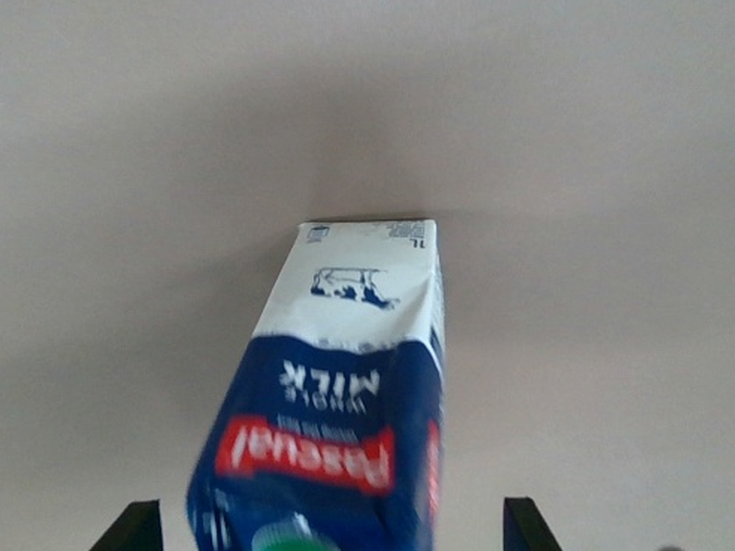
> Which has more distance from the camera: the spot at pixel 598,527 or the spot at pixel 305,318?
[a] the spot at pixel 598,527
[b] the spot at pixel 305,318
[a] the spot at pixel 598,527
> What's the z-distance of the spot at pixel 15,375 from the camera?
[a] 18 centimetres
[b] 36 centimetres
[b] 36 centimetres
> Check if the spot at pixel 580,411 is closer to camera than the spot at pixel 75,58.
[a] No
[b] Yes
[a] No
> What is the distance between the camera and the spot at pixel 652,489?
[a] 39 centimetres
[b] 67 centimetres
[a] 39 centimetres
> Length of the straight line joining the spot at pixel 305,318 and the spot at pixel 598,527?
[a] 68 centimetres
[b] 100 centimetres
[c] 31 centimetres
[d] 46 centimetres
[c] 31 centimetres
